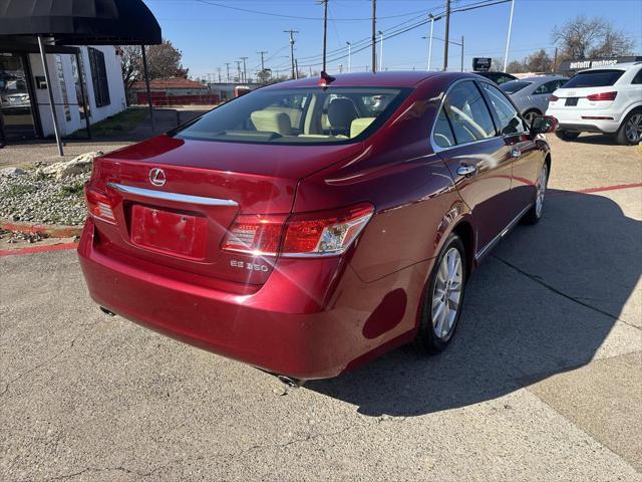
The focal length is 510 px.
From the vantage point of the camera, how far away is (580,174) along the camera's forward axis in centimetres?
882

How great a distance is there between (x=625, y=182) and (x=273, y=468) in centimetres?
802

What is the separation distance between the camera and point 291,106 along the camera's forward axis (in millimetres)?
3453

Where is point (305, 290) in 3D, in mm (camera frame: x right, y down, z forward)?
(-64, 204, 2090)

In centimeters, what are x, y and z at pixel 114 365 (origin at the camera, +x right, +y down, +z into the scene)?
(-124, 74, 305)

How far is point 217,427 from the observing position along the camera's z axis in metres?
2.53

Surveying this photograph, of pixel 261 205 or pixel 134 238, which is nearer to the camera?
pixel 261 205

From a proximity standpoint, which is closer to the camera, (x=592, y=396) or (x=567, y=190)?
(x=592, y=396)

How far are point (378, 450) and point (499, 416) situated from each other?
695 mm

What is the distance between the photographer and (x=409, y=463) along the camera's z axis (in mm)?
2305

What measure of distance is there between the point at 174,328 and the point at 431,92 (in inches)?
80.3

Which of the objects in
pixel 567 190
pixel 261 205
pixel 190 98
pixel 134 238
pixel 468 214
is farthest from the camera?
pixel 190 98

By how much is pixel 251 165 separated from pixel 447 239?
1.28 metres

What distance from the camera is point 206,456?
234cm

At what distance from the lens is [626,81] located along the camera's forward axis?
11.0 m

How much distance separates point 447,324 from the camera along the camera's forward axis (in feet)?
10.5

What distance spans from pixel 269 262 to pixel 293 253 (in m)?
0.12

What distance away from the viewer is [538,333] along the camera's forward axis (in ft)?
11.4

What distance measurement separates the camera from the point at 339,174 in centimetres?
222

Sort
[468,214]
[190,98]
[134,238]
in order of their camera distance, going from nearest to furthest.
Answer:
[134,238], [468,214], [190,98]

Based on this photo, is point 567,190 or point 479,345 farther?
point 567,190

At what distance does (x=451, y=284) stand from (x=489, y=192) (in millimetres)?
872

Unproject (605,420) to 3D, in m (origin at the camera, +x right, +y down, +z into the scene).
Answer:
(1.46, 0.92, 2.62)
